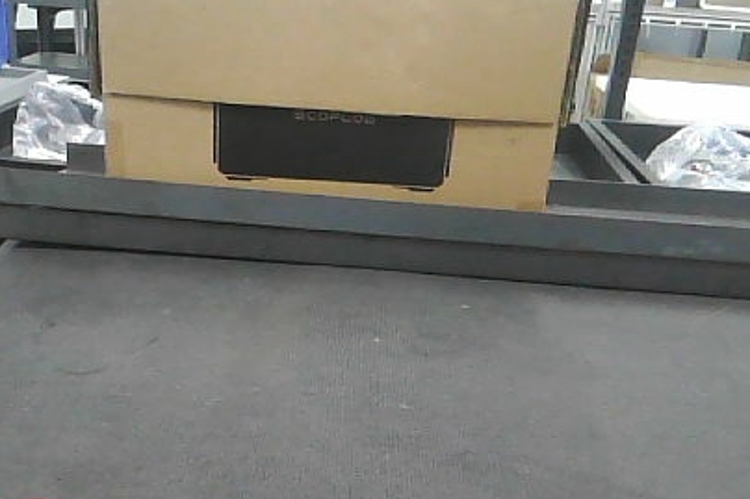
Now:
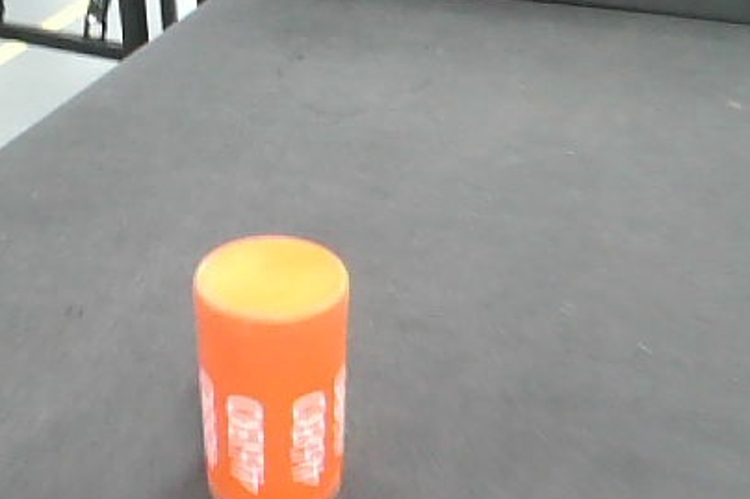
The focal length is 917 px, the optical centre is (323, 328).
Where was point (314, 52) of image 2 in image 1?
[64, 320]
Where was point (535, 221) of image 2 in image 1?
[229, 447]
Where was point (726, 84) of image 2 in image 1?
[372, 322]
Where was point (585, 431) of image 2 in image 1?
out of view
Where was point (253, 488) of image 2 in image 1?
out of view
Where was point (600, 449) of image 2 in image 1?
out of view
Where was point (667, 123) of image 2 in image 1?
[328, 358]
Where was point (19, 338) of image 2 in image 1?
out of view
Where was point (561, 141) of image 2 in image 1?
[252, 380]
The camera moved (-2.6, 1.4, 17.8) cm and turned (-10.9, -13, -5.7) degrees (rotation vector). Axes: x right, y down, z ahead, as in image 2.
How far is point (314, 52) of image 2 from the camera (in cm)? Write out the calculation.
In image 1: (64, 320)
Lens distortion: small
With the camera's turn undone = (64, 320) rotated by (10.9, 13, 5.7) degrees = (286, 131)
Parallax in y = 131 - 52 = 79 px
Pixels from centre = 131 - 328 = -197 px
Depth = (focal length * move down - pixels from centre * move ahead) / parallax = (917 * 1.4 - (-197) * 17.8) / 79 = (1283.8 - (-3506.6)) / 79 = 4790.4 / 79 = 60.6 cm
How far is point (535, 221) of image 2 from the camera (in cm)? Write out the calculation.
In image 1: (229, 447)
Lens distortion: small
With the camera's turn undone = (229, 447) rotated by (10.9, 13, 5.7) degrees = (436, 272)
Parallax in x = 436 - 535 = -99 px
Pixels from centre = 436 - 323 = 113 px
Depth = (focal length * move right - pixels from centre * move ahead) / parallax = (917 * (-2.6) - 113 * 17.8) / (-99) = (-2384.2 - 2011.4) / (-99) = -4395.6 / (-99) = 44.4 cm
